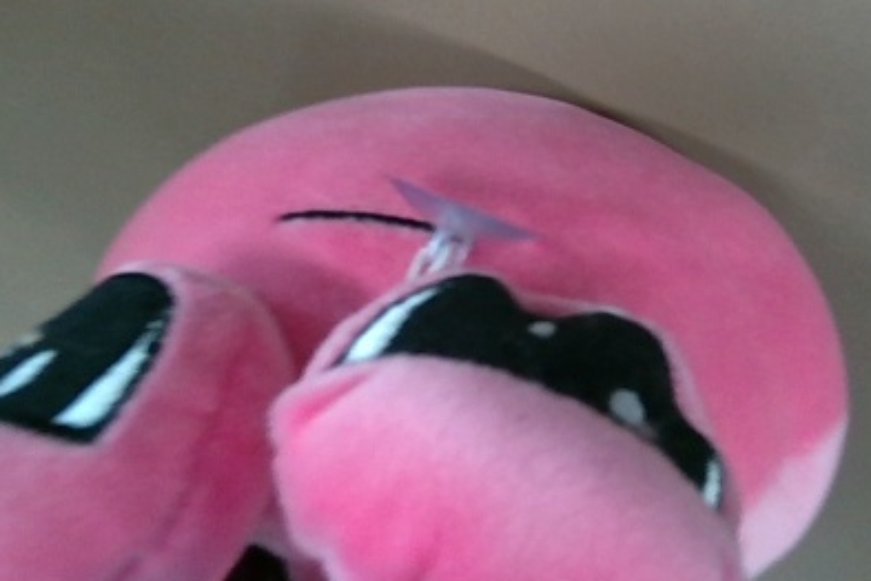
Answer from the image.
> In this picture, how far from the camera is the toy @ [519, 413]? A rough figure will do.
Approximately 117 mm.
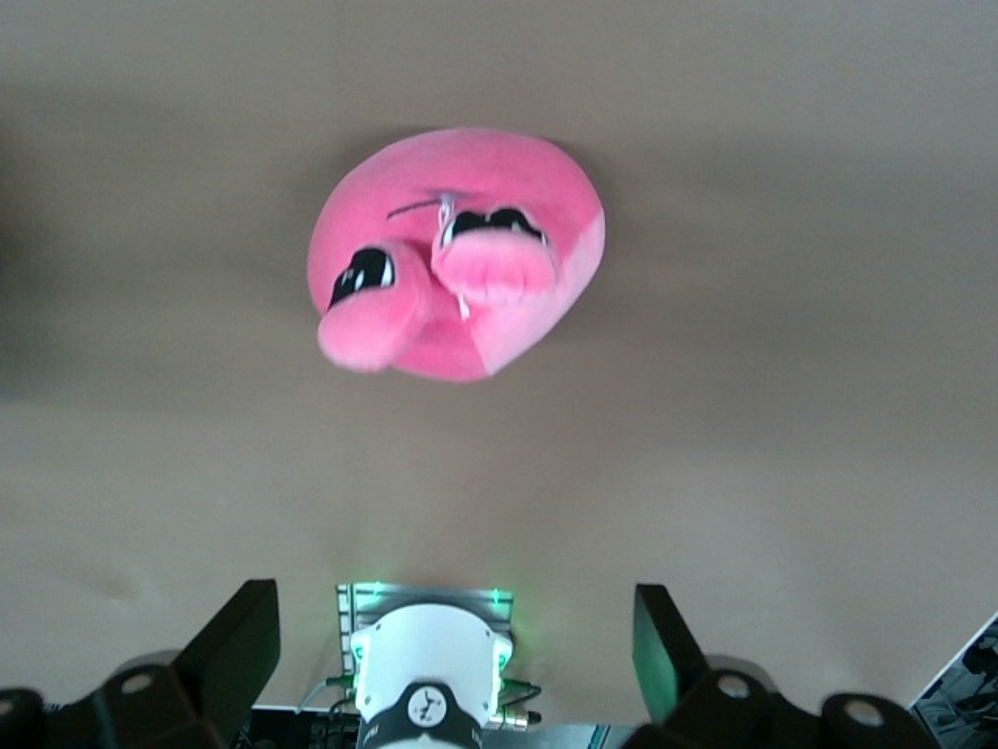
> In this picture, how far from the camera is the toy? A rough figure will do.
Approximately 257 mm.
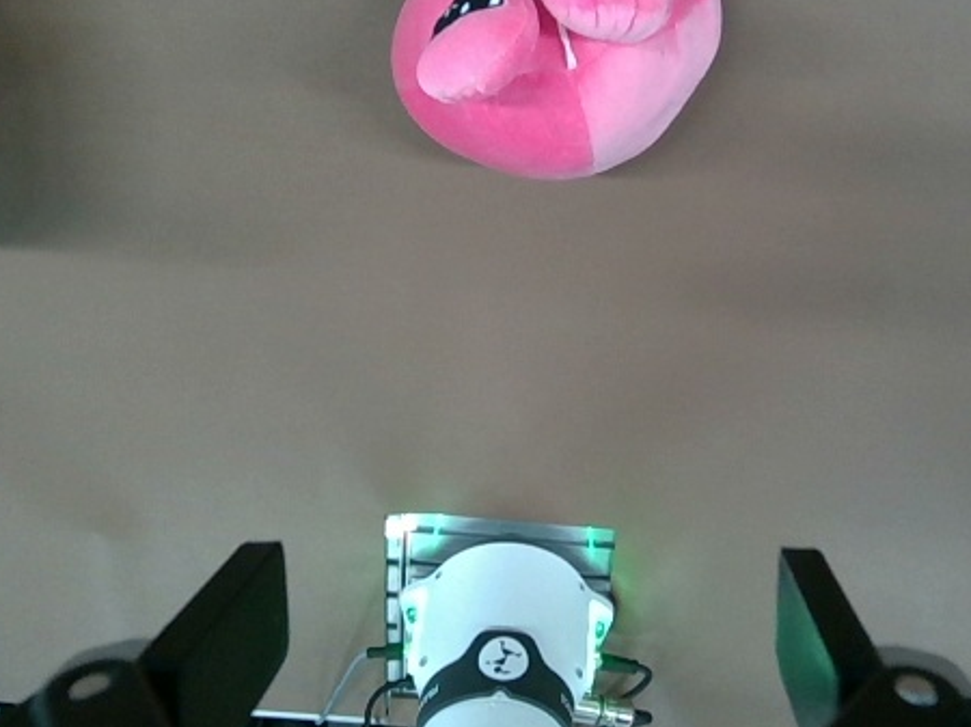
> In this picture, how far from the camera is the toy @ [559, 31]? A rough figure will do.
Approximately 374 mm.
